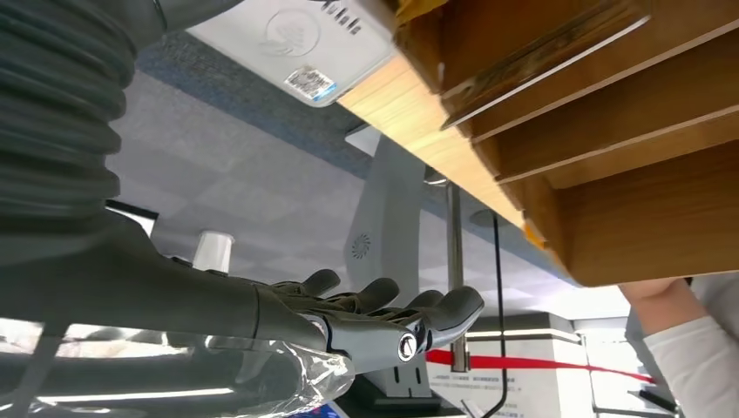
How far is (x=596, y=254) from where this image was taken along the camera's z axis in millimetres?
226

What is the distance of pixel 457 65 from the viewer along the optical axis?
16.9 cm

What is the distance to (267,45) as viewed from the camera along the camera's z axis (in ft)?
0.696

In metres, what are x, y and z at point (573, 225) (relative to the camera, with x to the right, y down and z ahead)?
(0.127, 0.011, 0.241)

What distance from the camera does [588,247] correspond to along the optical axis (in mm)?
230

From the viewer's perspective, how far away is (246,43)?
0.695ft

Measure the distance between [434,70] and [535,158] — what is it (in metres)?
0.063

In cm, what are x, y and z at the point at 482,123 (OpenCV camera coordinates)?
(5.1, -3.8, 17.6)

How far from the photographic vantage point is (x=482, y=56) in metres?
0.161

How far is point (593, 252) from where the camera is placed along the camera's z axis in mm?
227

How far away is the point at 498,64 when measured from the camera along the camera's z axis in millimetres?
154

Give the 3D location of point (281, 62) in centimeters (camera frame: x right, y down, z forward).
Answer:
(-5.0, -8.3, 22.3)

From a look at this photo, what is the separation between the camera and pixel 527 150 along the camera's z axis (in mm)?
187
